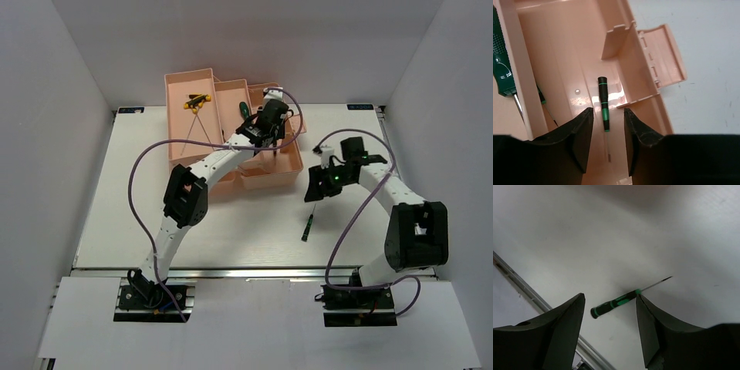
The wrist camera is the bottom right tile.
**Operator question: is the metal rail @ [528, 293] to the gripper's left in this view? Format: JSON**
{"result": true}

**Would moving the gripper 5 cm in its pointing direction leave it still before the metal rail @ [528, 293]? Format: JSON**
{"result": true}

